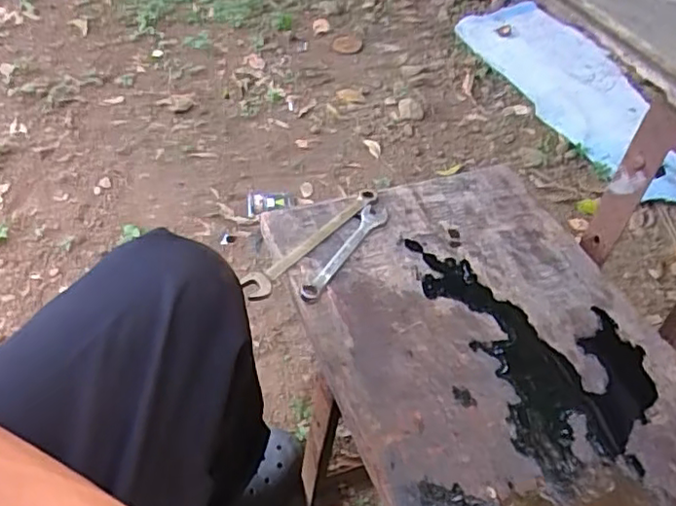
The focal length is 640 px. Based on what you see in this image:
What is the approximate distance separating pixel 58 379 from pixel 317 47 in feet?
4.769

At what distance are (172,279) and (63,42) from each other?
4.450 ft

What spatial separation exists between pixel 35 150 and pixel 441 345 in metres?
1.052

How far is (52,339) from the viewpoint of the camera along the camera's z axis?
401mm

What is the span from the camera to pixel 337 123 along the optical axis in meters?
1.478

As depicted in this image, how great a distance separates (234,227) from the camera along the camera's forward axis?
4.008ft

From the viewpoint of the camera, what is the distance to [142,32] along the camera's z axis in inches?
61.11

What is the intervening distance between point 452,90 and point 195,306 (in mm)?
1317

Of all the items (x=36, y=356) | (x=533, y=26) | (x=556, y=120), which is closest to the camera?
(x=36, y=356)

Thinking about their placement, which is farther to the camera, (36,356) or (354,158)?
(354,158)

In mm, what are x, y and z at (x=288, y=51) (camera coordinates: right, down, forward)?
(-129, -526, 1645)

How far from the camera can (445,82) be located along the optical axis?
161.8 centimetres

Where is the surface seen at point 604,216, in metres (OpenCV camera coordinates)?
(0.256, -0.035, 0.629)

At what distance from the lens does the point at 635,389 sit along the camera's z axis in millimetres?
529

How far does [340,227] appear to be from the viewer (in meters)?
0.626

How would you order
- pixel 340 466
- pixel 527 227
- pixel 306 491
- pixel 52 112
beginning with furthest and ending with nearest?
pixel 52 112 → pixel 340 466 → pixel 306 491 → pixel 527 227

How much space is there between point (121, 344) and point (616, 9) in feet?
1.618

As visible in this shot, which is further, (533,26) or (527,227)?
(533,26)

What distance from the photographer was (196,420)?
0.425m

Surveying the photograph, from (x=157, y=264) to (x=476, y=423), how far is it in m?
0.271

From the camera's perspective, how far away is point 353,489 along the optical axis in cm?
88.7

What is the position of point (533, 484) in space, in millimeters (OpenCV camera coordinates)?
(140, 167, 467)

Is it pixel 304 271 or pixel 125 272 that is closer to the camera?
pixel 125 272
